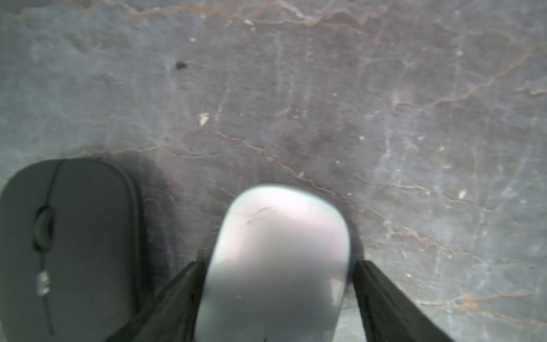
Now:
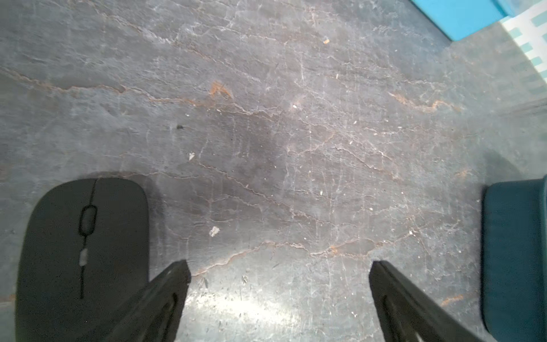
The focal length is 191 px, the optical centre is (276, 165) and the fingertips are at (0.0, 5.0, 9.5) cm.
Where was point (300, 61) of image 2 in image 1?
out of view
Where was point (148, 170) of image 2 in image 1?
[142, 144]
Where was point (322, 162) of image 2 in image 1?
[479, 128]
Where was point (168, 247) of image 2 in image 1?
[181, 258]
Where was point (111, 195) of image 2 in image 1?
[76, 190]
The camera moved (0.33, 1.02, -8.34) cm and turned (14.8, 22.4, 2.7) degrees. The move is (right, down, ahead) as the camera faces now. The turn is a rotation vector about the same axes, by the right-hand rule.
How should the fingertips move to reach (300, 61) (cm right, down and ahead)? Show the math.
Same point in image 1: out of view, so can't triangulate
Depth ≈ 20.3 cm
Right of the camera ≈ 2.6 cm
Down from the camera ≈ -10.3 cm
Offset = (right, down, depth) - fingertips = (2.6, -10.3, 20.3) - (0.0, 5.0, 9.5) = (2.6, -15.3, 10.8) cm
Between the fingers? no
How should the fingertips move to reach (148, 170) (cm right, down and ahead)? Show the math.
Same point in image 1: (142, 144)
Lens distortion: small
With the camera's turn undone = (142, 144) rotated by (-14.8, -22.4, -2.7) degrees = (-26, 209)
Parallax in x = -26 - 148 = -174 px
Pixels from centre = -26 - 276 = -302 px
Depth = (focal length · move right - pixels from centre · move ahead) / parallax = (191 · 0.33 - (-302) · (-8.34)) / (-174) = (63.03 - 2518.68) / (-174) = -2455.65 / (-174) = 14.1 cm
Right of the camera = (x - centre x) · depth / focal length = (148 - 276) · 14.1 / 191 = -9.4 cm
Down from the camera = (y - centre y) · depth / focal length = (170 - 165) · 14.1 / 191 = 0.4 cm
Offset = (right, down, depth) - fingertips = (-9.4, 0.4, 14.1) - (0.0, 5.0, 9.5) = (-9.4, -4.6, 4.6) cm
Between the fingers? no
